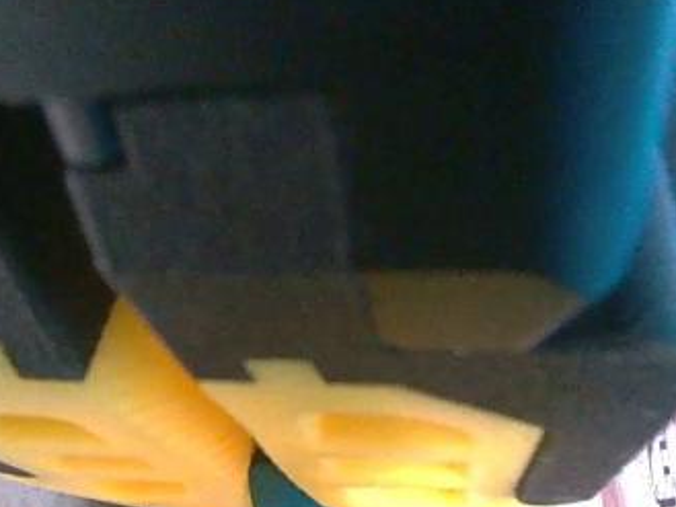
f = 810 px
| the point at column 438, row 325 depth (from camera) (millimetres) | 34 |
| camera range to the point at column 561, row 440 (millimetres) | 47 |
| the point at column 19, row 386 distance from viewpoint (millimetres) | 46 |
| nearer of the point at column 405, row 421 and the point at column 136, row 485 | point at column 405, row 421 |
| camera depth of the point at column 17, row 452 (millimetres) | 63 |
